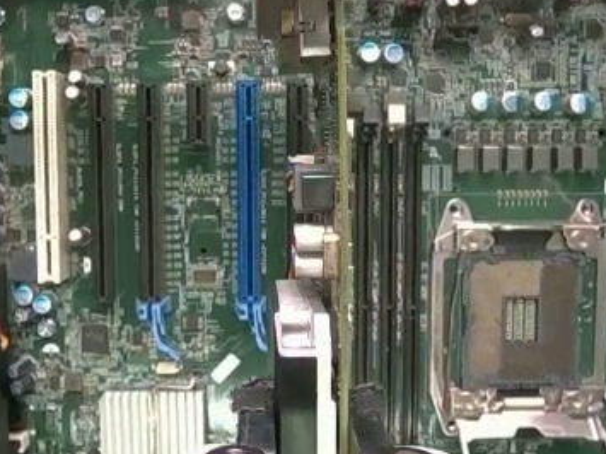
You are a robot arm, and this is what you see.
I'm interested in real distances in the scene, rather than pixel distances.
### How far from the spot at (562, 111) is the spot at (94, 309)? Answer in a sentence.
Measured in 3D, the distance from the spot at (94, 309) to the spot at (562, 111) is 21.6 centimetres.

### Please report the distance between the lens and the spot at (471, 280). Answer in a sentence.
From the look of it, the spot at (471, 280) is 29.0 centimetres from the camera.

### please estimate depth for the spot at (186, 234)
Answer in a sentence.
The spot at (186, 234) appears at a camera distance of 28.4 centimetres.

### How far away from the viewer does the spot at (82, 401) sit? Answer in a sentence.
Looking through the camera, the spot at (82, 401) is about 28.8 centimetres away.

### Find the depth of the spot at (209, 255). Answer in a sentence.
The camera is separated from the spot at (209, 255) by 28.5 centimetres.

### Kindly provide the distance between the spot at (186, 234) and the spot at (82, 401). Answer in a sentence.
The Euclidean distance from the spot at (186, 234) to the spot at (82, 401) measures 8.6 centimetres.

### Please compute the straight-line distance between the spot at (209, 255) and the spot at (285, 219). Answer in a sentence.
A string stretched from the spot at (209, 255) to the spot at (285, 219) would measure 3.6 centimetres.

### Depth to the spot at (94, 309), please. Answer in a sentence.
The range from the camera to the spot at (94, 309) is 28.5 centimetres.

